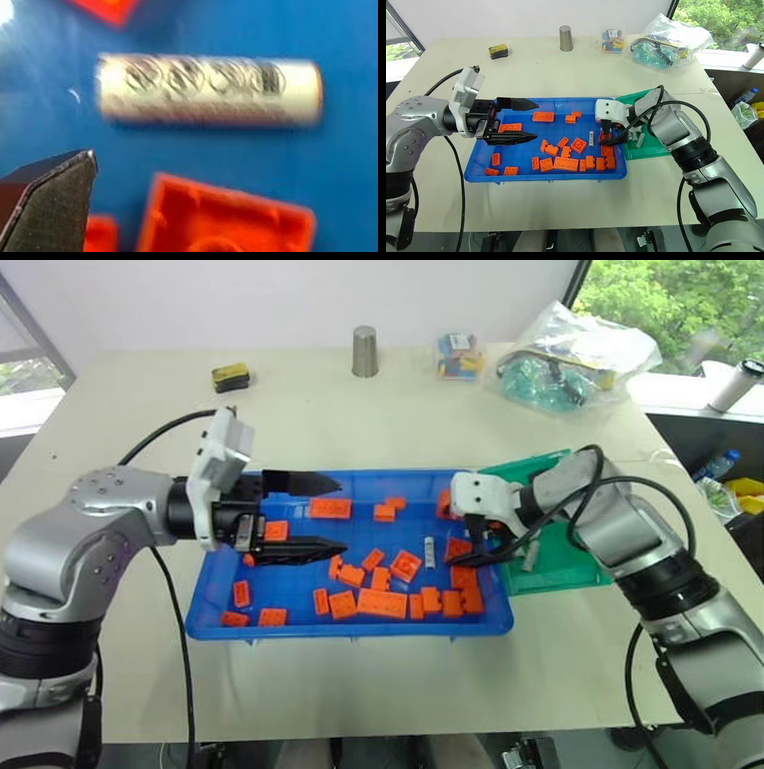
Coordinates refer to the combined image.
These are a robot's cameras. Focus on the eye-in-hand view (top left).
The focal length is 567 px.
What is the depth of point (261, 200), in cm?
12.1
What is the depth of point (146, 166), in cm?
13.0
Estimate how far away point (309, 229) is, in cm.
12.1
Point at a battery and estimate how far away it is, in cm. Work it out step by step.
Pixel: (209, 92)
Edge pixels: (96, 87), (320, 94)
Size in the image = sqrt((320 - 96)**2 + (94 - 87)**2) = 224 px
Real size ~ 5.1 cm
Depth = focal length * real size / size in the image = 567 * 5.1 / 224 = 12.9 cm
